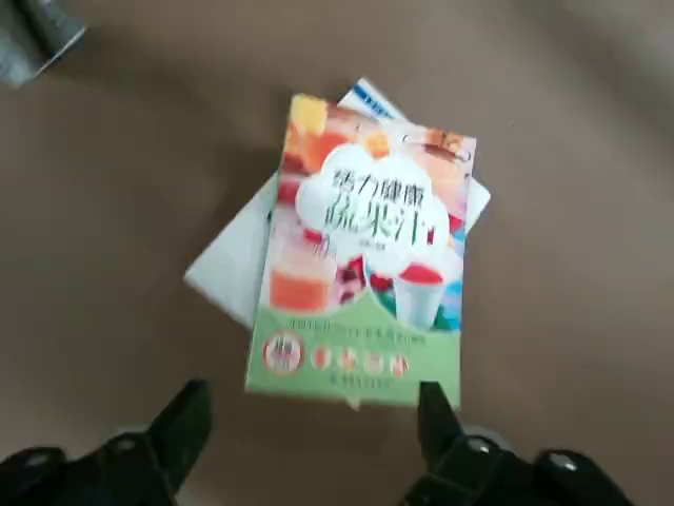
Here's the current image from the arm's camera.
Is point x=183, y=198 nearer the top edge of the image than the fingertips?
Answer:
yes
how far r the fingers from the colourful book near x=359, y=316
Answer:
approximately 18.5 centimetres
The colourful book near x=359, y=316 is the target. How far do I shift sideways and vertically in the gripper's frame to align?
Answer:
2.2 centimetres to the right, 2.0 centimetres down
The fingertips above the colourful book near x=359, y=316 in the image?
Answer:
no
